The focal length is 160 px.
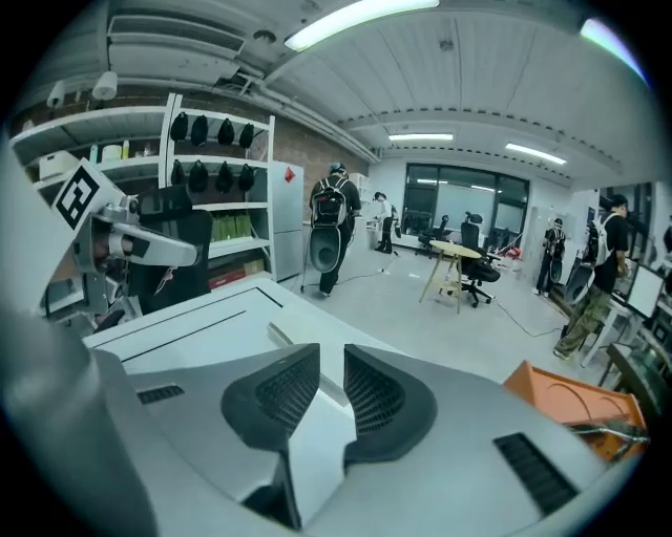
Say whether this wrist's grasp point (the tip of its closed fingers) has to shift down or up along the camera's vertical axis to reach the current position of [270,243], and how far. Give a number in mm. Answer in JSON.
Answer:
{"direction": "up", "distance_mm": 305}

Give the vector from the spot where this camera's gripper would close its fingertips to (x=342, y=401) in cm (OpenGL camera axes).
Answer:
(1.4, -10.1, -4.1)

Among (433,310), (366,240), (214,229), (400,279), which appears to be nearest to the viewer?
(214,229)

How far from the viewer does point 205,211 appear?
0.639m

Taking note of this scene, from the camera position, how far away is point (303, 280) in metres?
2.181

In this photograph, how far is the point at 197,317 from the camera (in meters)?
0.247

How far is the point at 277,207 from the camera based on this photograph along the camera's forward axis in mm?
1742

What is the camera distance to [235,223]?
1.538 meters

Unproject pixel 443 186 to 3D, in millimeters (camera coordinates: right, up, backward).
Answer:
(2941, 2189, -3594)

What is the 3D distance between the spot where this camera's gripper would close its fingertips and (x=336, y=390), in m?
0.100

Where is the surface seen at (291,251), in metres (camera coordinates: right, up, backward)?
(-0.613, 0.199, -2.107)

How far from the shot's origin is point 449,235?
3.518 m

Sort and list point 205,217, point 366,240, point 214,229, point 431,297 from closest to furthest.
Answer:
point 205,217
point 214,229
point 431,297
point 366,240

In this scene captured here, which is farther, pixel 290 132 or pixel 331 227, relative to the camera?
pixel 290 132

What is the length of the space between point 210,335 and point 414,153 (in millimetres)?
5300

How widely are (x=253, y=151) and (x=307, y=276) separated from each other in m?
1.950

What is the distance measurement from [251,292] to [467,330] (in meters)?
1.951

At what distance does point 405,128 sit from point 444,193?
2.048m

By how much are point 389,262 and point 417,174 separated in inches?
115.63

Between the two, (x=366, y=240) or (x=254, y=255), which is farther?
(x=366, y=240)

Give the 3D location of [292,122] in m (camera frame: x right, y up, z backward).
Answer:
(-0.750, 2.458, -2.103)

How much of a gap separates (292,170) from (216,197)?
1.002m

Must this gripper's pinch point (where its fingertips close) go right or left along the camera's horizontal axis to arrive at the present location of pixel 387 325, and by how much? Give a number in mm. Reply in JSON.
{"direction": "right", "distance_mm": 503}

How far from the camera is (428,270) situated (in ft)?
9.575

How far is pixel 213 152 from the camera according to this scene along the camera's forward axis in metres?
1.374

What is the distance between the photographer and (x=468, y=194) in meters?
3.279

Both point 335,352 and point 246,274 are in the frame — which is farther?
point 246,274
